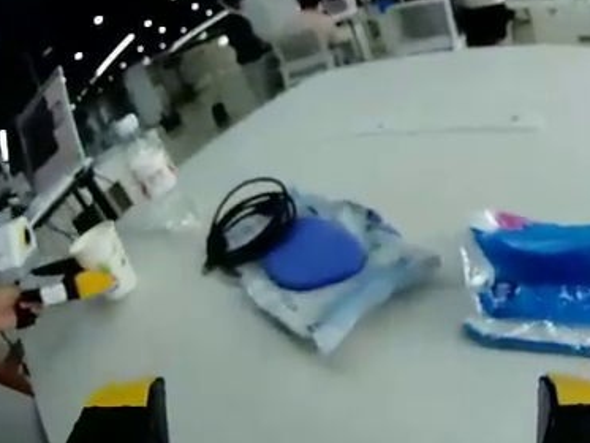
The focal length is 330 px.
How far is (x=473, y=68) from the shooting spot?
600 mm

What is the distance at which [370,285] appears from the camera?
205mm

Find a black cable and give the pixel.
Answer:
(261, 241)

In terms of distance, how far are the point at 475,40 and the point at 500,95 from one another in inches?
86.28

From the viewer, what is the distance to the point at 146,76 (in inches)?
180.93

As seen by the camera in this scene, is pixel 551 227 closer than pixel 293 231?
Yes

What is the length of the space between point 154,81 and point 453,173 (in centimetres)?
545.2

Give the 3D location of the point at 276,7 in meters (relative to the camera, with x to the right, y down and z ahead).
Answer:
(-0.305, -2.388, 3.202)

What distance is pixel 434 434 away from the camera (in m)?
0.135

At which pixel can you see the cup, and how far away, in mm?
(103, 258), 351 mm

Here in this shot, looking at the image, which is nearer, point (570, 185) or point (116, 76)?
point (570, 185)

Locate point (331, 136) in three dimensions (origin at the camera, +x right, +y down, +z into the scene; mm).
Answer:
(56, -137, 527)

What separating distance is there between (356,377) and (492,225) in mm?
134

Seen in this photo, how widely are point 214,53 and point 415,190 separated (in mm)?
4725

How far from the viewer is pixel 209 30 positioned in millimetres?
4060

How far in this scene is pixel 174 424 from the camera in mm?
202

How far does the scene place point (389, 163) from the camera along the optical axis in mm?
380

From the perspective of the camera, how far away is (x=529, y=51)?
2.013ft

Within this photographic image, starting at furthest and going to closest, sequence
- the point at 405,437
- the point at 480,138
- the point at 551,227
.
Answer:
the point at 480,138 → the point at 551,227 → the point at 405,437
